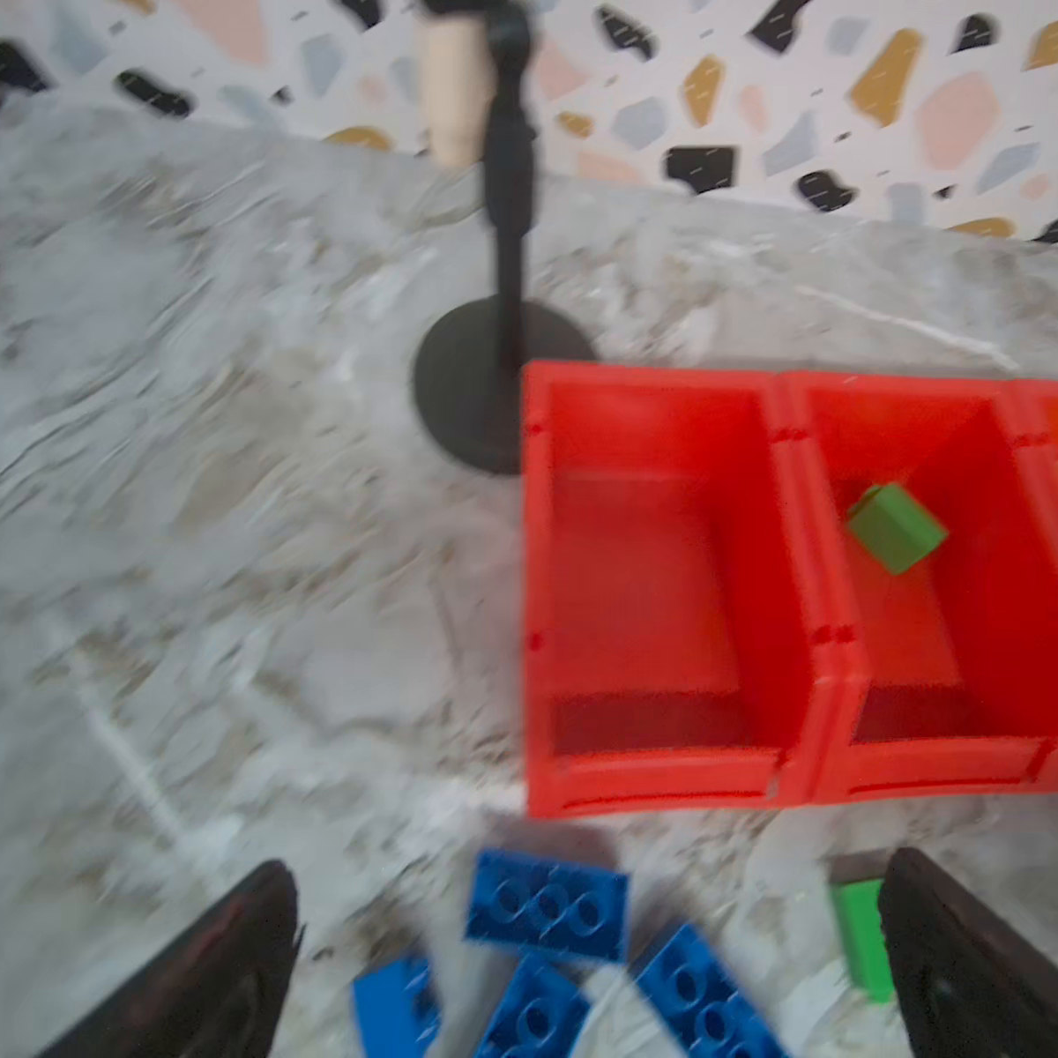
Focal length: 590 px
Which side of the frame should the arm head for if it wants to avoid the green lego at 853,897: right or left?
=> left
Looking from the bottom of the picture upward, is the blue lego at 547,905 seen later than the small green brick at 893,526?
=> no
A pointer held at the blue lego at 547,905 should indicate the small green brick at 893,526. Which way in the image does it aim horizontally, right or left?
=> right
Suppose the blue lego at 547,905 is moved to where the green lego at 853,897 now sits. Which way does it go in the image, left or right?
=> right
